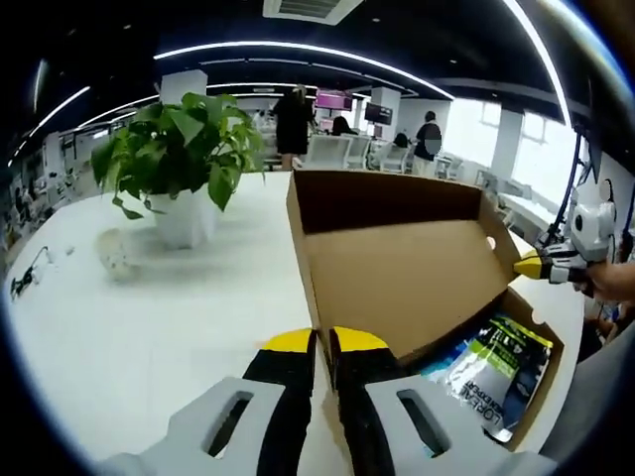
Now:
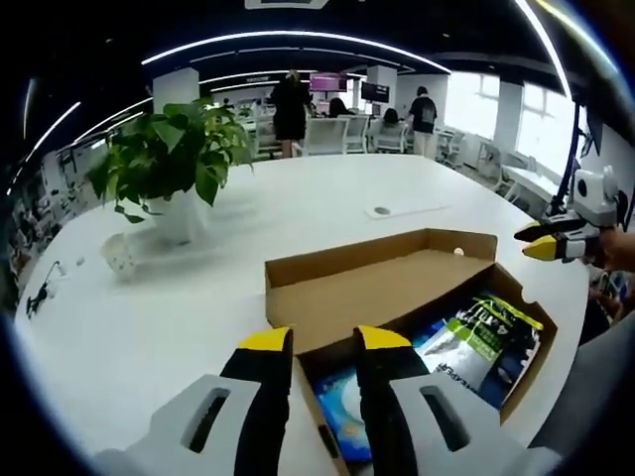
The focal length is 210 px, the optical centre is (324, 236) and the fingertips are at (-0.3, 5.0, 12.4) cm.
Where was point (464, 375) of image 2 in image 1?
[489, 392]
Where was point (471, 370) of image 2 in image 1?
[495, 387]
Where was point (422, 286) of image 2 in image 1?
[446, 309]
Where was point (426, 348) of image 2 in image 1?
[453, 369]
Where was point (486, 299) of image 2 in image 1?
[501, 321]
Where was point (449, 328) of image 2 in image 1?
[472, 349]
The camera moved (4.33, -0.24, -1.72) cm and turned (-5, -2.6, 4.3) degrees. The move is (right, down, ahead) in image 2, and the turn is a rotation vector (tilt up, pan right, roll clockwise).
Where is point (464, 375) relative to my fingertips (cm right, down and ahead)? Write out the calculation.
In image 1: (489, 392)
Lens distortion: too large to triangulate
Estimated depth ≈ 13.3 cm
Right of the camera ≈ 13.3 cm
Down from the camera ≈ 13.3 cm
Offset = (right, down, depth) − fingertips = (13.3, 13.3, 13.3) − (-0.3, 5.0, 12.4) = (13.6, 8.3, 0.9) cm
Between the fingers? no
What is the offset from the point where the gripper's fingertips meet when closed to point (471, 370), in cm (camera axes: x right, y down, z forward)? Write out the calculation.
In image 1: (495, 387)
Lens distortion: too large to triangulate
Estimated depth ≈ 13.4 cm
Right of the camera ≈ 14.3 cm
Down from the camera ≈ 13.0 cm
Offset = (right, down, depth) − fingertips = (14.3, 13.0, 13.4) − (-0.3, 5.0, 12.4) = (14.6, 8.0, 1.0) cm
Between the fingers? no
